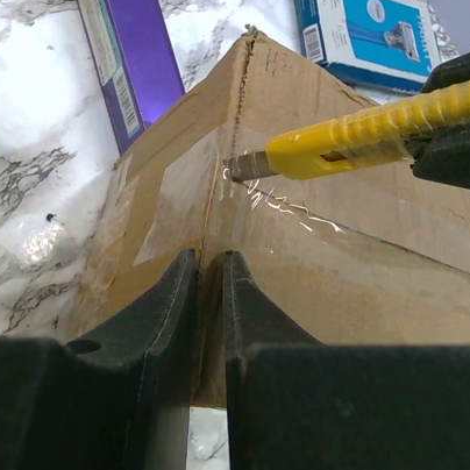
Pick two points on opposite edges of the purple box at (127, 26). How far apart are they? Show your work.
True span ≈ 5.9 cm
Opposite edges: (87, 38), (162, 16)
Span in the image = sqrt((162 - 87)^2 + (38 - 16)^2) = 78 px
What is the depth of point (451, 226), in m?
0.215
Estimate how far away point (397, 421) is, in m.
0.030
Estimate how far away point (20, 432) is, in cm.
3.4
